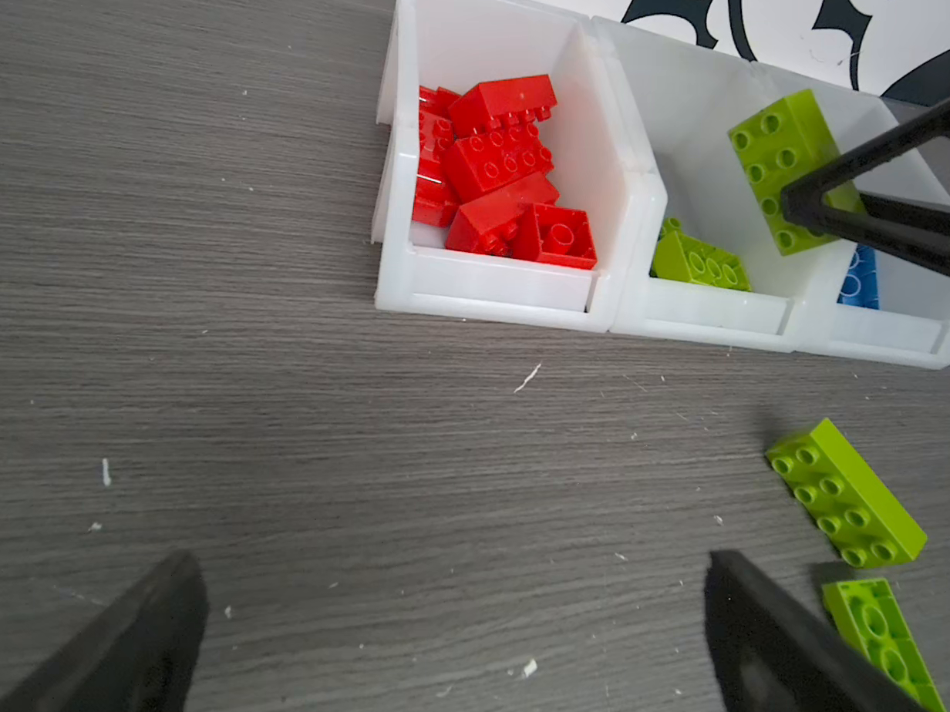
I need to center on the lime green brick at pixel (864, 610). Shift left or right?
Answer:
right
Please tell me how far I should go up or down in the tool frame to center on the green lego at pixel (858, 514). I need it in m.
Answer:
0.118 metres down
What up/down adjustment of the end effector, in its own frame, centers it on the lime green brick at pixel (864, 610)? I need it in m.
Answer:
0.145 metres down
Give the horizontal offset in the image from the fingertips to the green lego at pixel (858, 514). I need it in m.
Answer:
0.202 metres right
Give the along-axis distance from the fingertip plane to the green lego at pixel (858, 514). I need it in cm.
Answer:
11.6 centimetres
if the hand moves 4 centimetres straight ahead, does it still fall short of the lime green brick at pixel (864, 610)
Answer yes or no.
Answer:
yes
